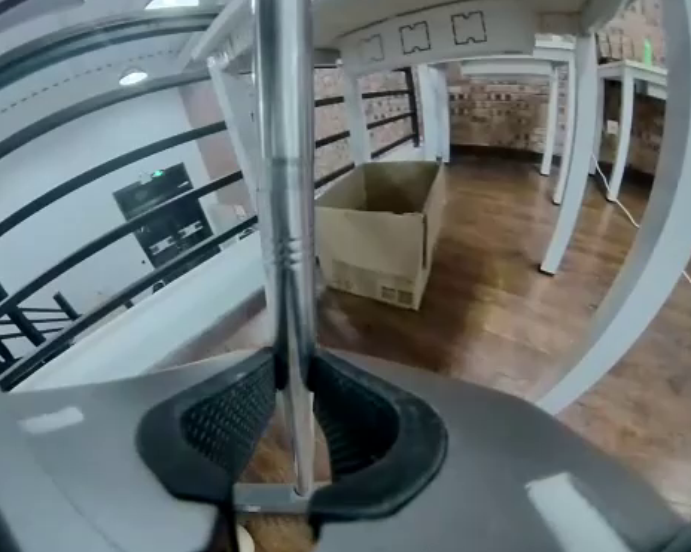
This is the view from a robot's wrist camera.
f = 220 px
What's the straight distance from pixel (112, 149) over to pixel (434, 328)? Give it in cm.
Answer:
595.6
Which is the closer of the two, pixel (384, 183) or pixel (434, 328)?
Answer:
pixel (434, 328)
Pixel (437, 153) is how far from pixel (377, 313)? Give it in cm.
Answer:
98.5
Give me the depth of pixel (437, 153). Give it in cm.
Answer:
109.2
